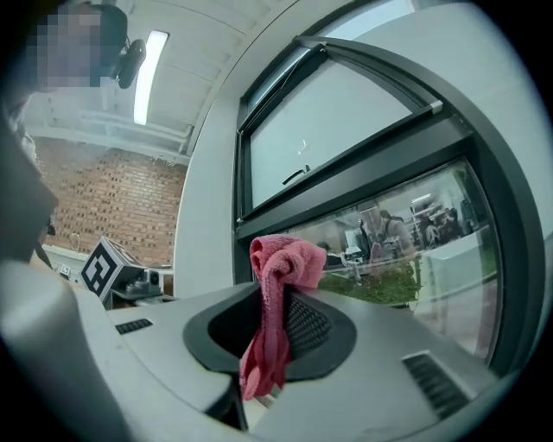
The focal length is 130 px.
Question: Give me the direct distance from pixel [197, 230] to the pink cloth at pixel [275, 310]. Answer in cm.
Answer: 59.4 centimetres

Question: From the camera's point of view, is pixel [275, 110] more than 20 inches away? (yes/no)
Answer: yes

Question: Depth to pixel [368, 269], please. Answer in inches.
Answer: 12.6 inches

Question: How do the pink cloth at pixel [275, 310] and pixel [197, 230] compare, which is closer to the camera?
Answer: the pink cloth at pixel [275, 310]

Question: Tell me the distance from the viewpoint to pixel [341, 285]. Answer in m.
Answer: 0.368 metres

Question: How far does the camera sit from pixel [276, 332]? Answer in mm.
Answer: 91 millimetres

